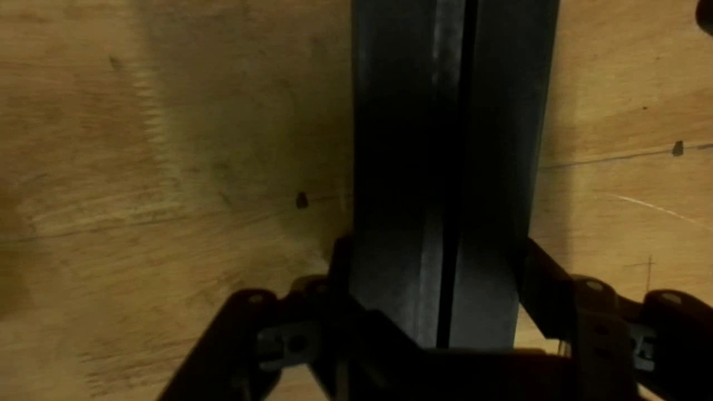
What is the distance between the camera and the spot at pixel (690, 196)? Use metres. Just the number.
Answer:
0.173
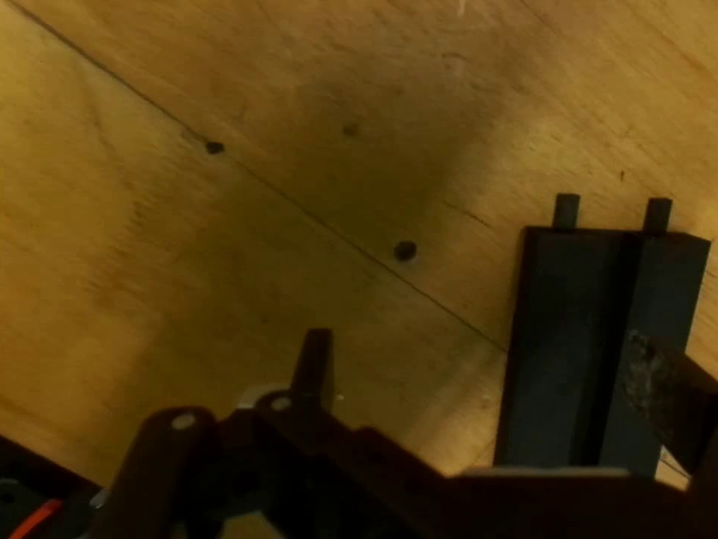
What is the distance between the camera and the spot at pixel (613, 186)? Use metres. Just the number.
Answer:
0.199
